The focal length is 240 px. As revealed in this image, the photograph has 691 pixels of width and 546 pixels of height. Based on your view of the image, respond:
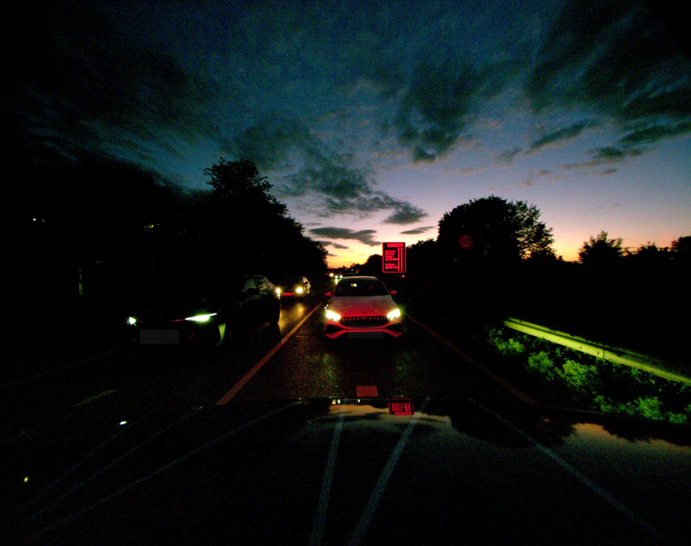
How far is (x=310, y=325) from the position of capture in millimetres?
7934

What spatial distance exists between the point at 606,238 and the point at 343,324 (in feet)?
125

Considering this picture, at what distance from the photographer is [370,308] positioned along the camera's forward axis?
5529 millimetres

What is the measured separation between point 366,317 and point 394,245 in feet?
72.3

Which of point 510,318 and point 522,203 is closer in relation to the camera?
point 510,318

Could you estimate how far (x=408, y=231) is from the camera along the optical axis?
25816 millimetres

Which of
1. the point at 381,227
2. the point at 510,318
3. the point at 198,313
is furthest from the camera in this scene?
the point at 381,227

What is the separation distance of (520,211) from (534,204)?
5.13 ft

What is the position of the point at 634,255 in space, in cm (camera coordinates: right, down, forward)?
(6019, -431, 5079)

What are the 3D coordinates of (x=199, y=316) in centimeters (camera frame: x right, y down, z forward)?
(-275, 75, 452)

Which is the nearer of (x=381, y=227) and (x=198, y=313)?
(x=198, y=313)

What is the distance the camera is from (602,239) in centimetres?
2904

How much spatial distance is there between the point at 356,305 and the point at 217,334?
2.94 m

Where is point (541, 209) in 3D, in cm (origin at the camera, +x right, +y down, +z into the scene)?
(2357, -805, 2937)

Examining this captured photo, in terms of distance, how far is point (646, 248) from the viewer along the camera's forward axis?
4776 cm

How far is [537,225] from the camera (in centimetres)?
2908

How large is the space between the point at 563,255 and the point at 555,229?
46347 mm

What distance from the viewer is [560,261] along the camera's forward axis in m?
60.1

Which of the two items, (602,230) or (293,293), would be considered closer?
(293,293)

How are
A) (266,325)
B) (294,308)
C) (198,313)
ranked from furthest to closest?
1. (294,308)
2. (266,325)
3. (198,313)

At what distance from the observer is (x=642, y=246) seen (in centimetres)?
4951

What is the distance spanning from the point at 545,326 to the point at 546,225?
1319 inches

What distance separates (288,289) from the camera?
47.3ft
